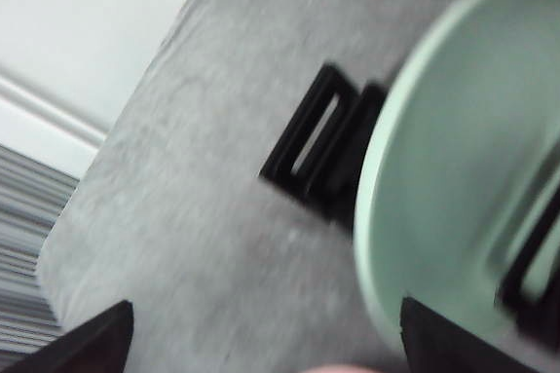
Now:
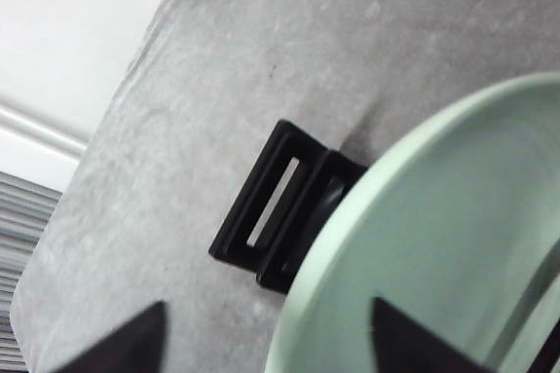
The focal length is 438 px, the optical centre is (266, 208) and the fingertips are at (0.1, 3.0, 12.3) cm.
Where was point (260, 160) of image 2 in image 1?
[308, 96]
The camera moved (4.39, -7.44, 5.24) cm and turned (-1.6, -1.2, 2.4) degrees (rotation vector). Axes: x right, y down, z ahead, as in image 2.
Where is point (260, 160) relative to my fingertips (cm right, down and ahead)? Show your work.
In image 1: (308, 96)
Lens distortion: small
With the camera's turn undone = (308, 96) rotated by (1.6, 1.2, -2.4) degrees = (313, 81)
Shift in y = 81 - 160 = -79 px
Pixels from centre = 81 - 208 = -127 px
Depth = (focal length × move down - pixels from centre × move ahead) / shift = (438 × (-7.44) - (-127) × 5.24) / (-79) = (-3258.72 - (-665.48)) / (-79) = -2593.24 / (-79) = 32.8 cm
Right of the camera = (x - centre x) × depth / focal length = (260 - 266) × 32.8 / 438 = -0.4 cm
Down from the camera = (y - centre y) × depth / focal length = (160 - 208) × 32.8 / 438 = -3.6 cm
Offset = (right, down, depth) - fingertips = (-0.4, -3.6, 32.8) - (0.1, 3.0, 12.3) = (-0.5, -6.6, 20.5) cm
Is that point where the fingertips would close? no
